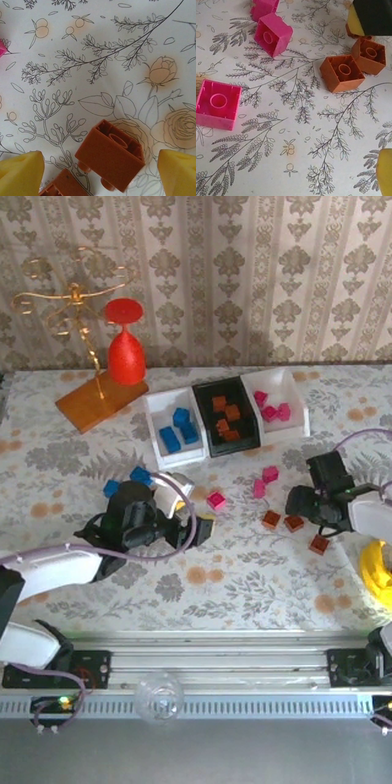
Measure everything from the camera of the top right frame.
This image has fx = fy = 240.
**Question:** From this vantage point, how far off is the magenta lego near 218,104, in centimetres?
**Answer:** 19.1 centimetres

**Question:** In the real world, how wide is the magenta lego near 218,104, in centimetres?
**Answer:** 3.2 centimetres

